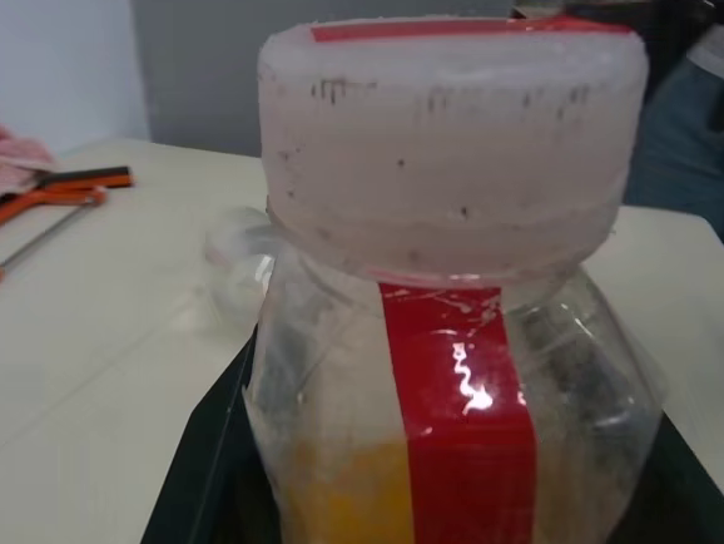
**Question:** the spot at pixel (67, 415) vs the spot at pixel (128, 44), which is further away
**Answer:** the spot at pixel (128, 44)

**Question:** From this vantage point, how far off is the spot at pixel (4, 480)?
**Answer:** 8.4 inches

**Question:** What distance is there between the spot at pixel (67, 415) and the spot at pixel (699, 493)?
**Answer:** 10.7 inches

